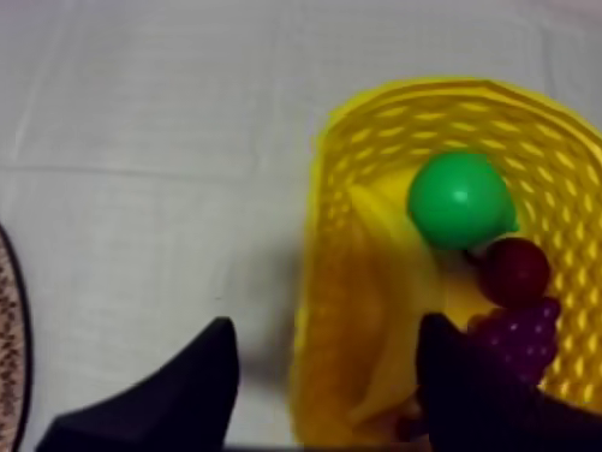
### Who is nearer to the camera, point x=17, y=241 or the yellow basket seen at x=471, y=91?
yellow basket seen at x=471, y=91

### Which is the more distant of point x=155, y=78 and point x=101, y=339?
point x=155, y=78

### Along the viewing direction, how far away is point x=136, y=332? Use mm. No need to be exact. Leave out the unit.
308

### farther from camera: point x=274, y=43 or point x=519, y=314?
point x=274, y=43

